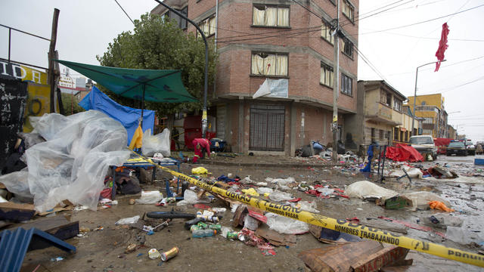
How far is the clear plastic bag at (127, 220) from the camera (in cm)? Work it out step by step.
Opposite edges: (114, 223), (140, 218)
Actual span ≈ 37.4 cm
Span in the image = sqrt((140 - 114)^2 + (223 - 218)^2) = 26 px
Focal length ≈ 220 px
Depth = focal length * actual span / span in the image = 220 * 37.4 / 26 = 316.5 cm
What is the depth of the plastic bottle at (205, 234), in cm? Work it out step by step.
Opposite edges: (191, 234), (216, 232)
Actual span ≈ 33.0 cm
Span in the image = sqrt((216 - 191)^2 + (234 - 232)^2) = 25 px
Depth = focal length * actual span / span in the image = 220 * 33.0 / 25 = 290.4 cm
